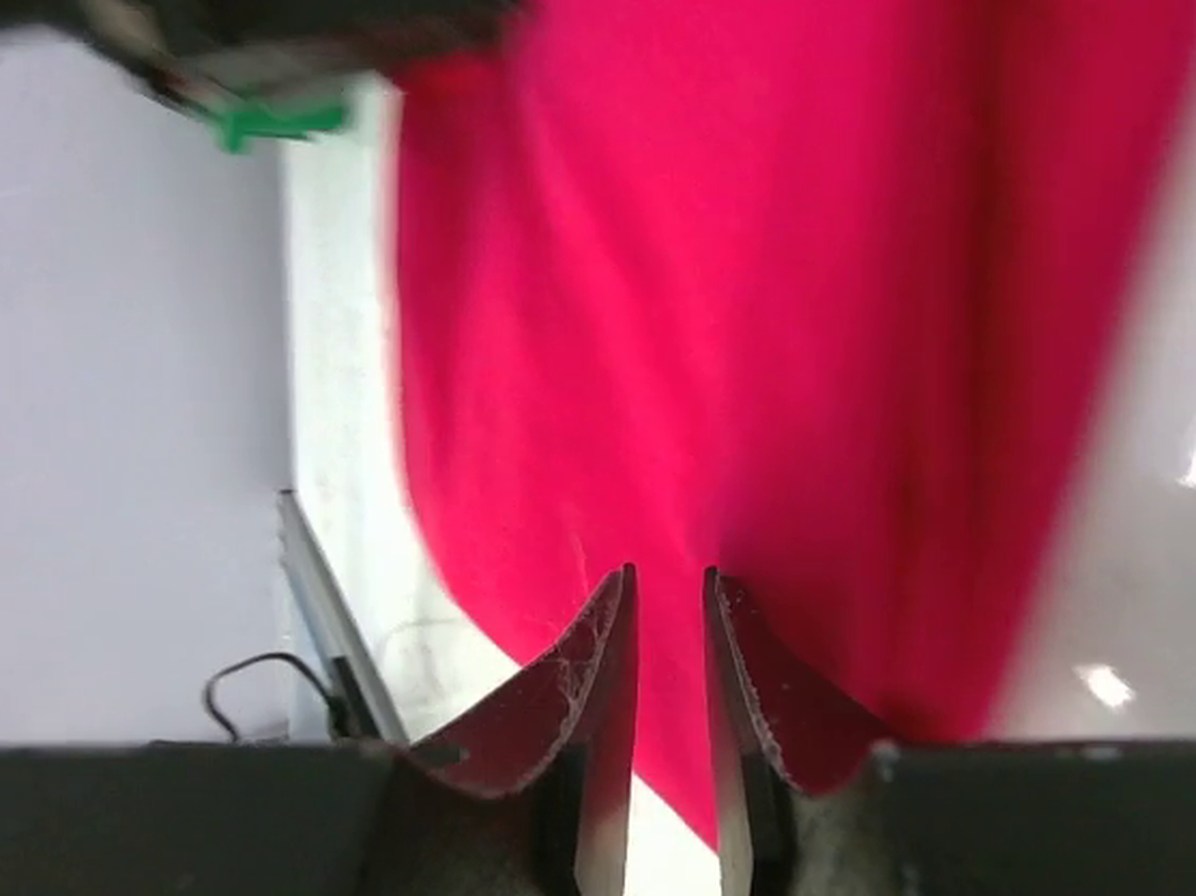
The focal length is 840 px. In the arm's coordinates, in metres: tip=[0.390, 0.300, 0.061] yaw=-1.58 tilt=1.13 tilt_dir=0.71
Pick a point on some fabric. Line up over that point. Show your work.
Fabric: at (767, 237)
Going straight down, the gripper lands at: (751, 577)
Gap right in the image ≈ 0.000 m
Gap up in the image ≈ 0.063 m
Image right, in the arm's axes = (cos(yaw), sin(yaw)) = (cos(-1.58), sin(-1.58)) = (-0.009, -1.000)
Image up, in the arm's axes = (-sin(yaw), cos(yaw)) = (1.000, -0.009)
Move = gap right × image right + gap up × image up = 0.000 × (-0.009, -1.000) + 0.063 × (1.000, -0.009) = (0.063, -0.001) m
Target = tip + move = (0.390, 0.300) + (0.063, -0.001) = (0.453, 0.299) m
Length of the move = √(0.063² + (-0.001)²) = 0.063 m
Already lined up (within 0.02 m)? 0.063 ≥ 0.02, so no
